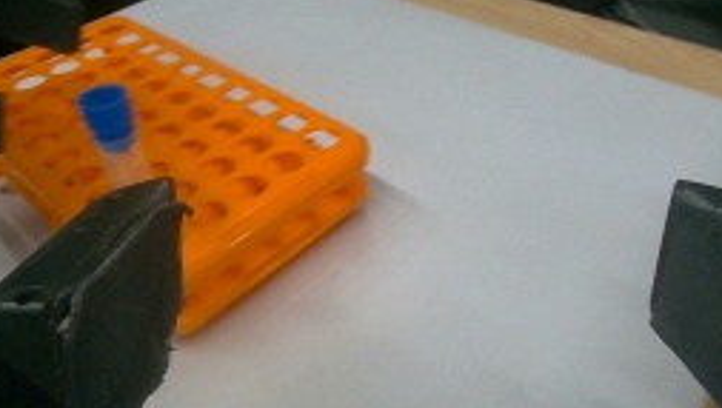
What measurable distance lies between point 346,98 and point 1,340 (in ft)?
1.176

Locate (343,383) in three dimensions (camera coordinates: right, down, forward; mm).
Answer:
(-7, 72, 251)

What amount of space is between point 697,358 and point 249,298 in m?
0.226

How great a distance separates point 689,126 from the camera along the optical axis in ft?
1.171

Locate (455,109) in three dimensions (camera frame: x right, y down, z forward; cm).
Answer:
(5.9, -5.9, 38.8)

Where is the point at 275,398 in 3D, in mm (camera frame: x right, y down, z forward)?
(-34, 77, 249)

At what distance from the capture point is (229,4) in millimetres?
538

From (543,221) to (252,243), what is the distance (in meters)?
0.145

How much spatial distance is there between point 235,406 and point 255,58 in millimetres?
286

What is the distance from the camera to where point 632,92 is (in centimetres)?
38.8

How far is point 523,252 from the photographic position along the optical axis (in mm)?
296

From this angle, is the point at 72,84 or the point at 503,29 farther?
the point at 503,29

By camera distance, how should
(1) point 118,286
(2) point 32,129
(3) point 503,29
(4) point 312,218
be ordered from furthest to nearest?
(3) point 503,29 > (2) point 32,129 > (4) point 312,218 > (1) point 118,286

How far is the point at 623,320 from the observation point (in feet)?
0.860

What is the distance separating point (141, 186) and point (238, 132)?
0.230 metres

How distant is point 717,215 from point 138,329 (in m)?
0.076

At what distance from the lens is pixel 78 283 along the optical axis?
66 mm

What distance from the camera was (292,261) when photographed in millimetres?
303

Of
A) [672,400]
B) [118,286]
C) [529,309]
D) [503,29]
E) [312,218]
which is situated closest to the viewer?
[118,286]

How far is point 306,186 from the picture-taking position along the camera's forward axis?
0.895ft

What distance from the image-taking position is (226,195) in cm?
26.8

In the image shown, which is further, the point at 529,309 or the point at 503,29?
the point at 503,29

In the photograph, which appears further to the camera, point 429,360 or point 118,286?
point 429,360
